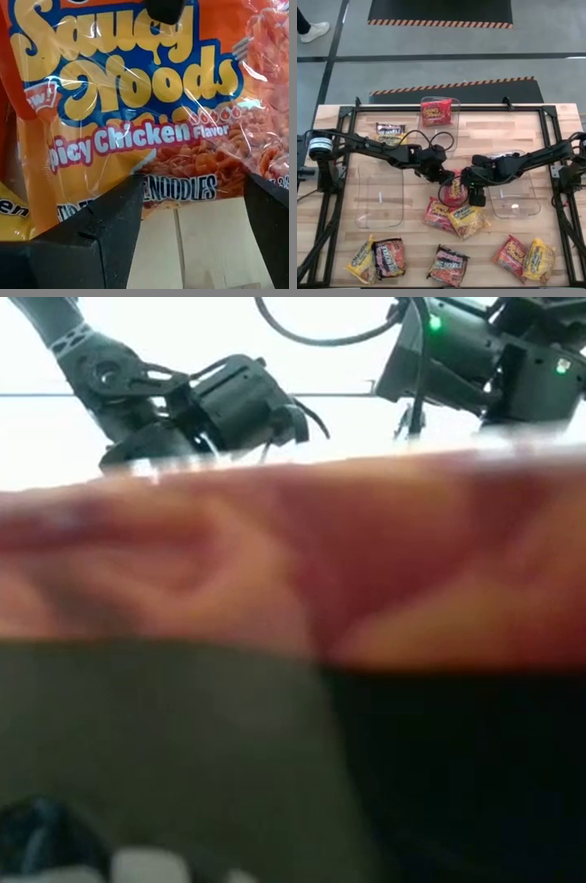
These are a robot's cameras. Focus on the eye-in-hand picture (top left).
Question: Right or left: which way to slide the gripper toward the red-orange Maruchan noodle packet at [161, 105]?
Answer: left

